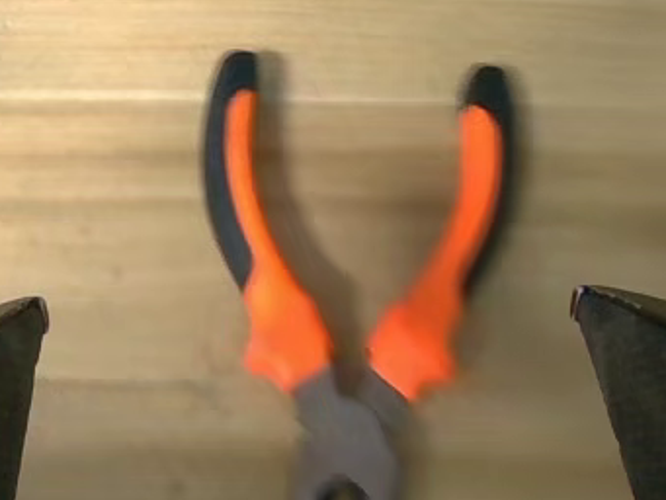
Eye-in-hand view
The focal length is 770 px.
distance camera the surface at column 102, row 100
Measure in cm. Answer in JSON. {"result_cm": 21.8}
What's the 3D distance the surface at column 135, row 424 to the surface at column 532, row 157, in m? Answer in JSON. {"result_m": 0.130}
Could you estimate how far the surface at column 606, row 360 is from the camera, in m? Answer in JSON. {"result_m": 0.102}
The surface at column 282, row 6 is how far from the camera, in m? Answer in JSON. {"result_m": 0.233}
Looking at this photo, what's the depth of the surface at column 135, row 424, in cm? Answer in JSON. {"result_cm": 19.1}
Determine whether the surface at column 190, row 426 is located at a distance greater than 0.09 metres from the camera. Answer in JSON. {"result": true}
